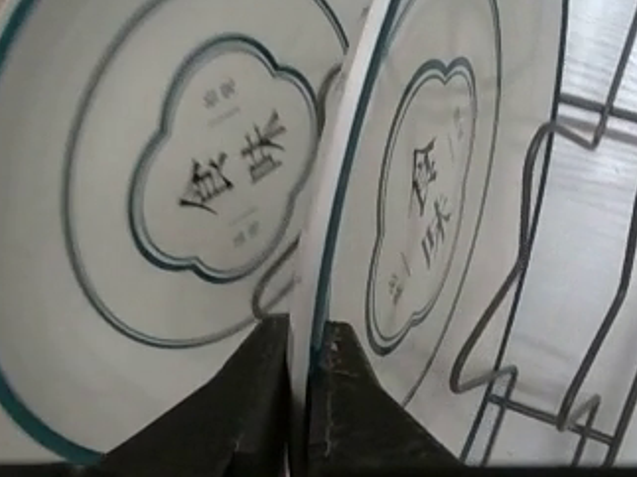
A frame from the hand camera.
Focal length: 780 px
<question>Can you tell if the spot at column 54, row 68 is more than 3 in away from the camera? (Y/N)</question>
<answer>Y</answer>
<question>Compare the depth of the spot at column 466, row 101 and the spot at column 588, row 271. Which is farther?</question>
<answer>The spot at column 588, row 271 is further away.</answer>
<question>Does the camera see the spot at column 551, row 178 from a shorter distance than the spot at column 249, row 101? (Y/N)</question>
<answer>N</answer>
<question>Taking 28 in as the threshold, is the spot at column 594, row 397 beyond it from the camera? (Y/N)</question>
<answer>N</answer>
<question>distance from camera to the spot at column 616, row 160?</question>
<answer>I'd estimate 11.4 in.</answer>
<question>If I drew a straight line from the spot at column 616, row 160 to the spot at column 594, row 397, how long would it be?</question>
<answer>That's roughly 3.6 in.</answer>
